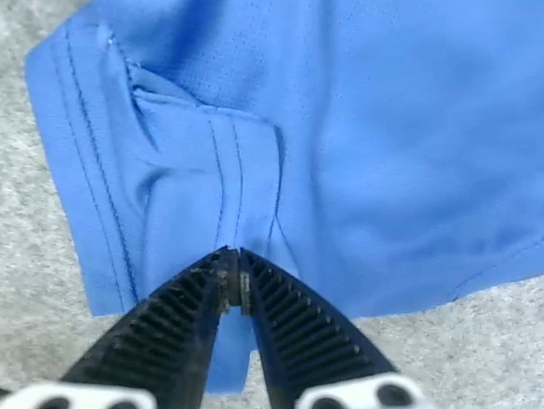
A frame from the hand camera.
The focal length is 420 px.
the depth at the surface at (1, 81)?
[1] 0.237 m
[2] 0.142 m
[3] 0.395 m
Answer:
[2] 0.142 m
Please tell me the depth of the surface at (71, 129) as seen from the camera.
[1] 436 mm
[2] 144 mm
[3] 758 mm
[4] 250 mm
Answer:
[2] 144 mm
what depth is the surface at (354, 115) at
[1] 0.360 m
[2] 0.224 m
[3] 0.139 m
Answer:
[3] 0.139 m
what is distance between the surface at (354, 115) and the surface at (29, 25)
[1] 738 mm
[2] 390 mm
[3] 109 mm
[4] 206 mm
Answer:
[3] 109 mm
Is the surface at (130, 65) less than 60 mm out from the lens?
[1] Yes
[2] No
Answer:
[2] No
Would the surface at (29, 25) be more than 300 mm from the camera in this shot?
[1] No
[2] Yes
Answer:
[1] No
